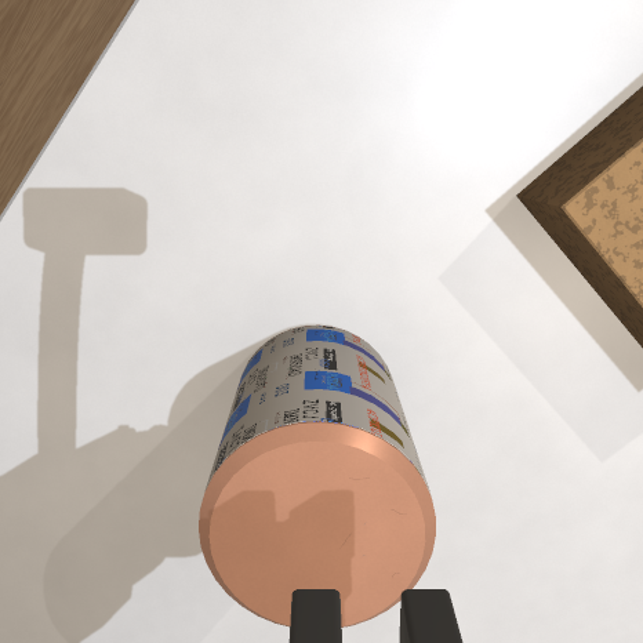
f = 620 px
Query: gripper pushed 22 millimetres where it points... still short of the can? Format: JSON
Result: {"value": true}
Query: To center the can on the gripper's axis, what sideways and vertical motion is required? In mm, please. Format: JSON Positive means left and down.
Result: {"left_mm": 12, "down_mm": -2}
Query: In gripper terms, how much left/right and up/down until the tool tip points at the surface at x=432, y=204? In mm, please. Format: JSON Use signs: + is left and down.
Result: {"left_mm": -38, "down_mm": -68}
Query: What distance along the pointing axis separates the jaws from the surface at x=432, y=204? In mm, please. Format: JSON
Result: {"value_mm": 167}
Query: Do we move right or left to line up with the surface at x=418, y=435? Format: JSON
Result: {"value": "right"}
